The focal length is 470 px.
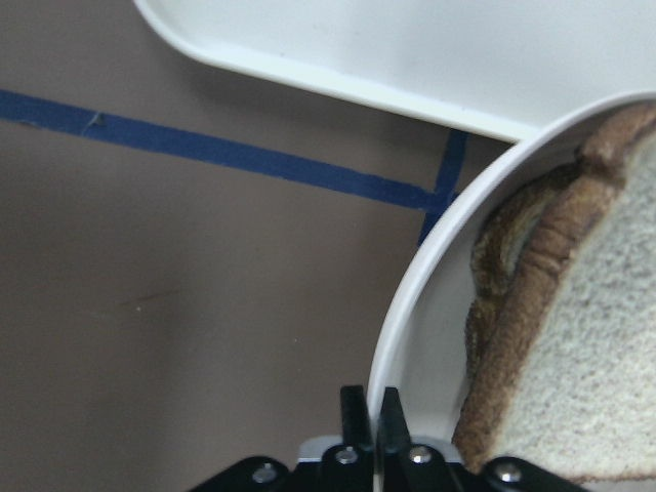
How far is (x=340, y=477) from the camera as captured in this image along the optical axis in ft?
0.347

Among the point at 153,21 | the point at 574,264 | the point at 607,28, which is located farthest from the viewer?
the point at 607,28

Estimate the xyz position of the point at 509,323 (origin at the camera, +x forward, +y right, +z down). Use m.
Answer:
(0.145, 0.054, 0.024)

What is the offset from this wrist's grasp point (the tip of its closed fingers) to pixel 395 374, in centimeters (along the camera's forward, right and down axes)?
(0.0, 0.9, -1.5)

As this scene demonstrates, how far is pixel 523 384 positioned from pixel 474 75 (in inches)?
5.19

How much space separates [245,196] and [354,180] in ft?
0.155

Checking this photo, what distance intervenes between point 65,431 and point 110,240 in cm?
8.7

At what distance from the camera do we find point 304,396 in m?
0.227

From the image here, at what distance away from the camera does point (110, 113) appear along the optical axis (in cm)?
17.8

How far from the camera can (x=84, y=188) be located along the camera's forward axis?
0.597 ft

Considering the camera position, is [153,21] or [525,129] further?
[525,129]

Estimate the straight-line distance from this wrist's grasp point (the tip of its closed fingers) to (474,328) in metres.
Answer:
0.049

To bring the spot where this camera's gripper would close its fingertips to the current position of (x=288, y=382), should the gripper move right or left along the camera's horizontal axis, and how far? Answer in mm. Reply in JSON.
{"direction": "left", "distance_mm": 32}

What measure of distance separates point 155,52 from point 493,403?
0.169 m

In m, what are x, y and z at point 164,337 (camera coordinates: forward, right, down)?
(0.204, -0.072, 0.040)

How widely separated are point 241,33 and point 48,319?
13.7 cm

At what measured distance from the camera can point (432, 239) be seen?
152 millimetres

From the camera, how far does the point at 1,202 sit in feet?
0.578

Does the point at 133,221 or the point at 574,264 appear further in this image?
the point at 133,221

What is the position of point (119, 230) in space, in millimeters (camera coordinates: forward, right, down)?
(189, -85, -6)

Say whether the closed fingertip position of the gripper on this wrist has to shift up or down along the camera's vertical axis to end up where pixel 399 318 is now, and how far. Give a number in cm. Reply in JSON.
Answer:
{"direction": "up", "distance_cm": 3.6}

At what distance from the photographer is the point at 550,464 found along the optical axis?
0.496ft

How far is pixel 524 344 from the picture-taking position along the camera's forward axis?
0.141 metres

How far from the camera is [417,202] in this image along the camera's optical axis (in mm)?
216

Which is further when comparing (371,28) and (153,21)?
(371,28)

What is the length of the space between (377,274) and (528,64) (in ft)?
0.379

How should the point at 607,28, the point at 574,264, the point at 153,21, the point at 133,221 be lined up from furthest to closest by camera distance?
1. the point at 607,28
2. the point at 133,221
3. the point at 153,21
4. the point at 574,264
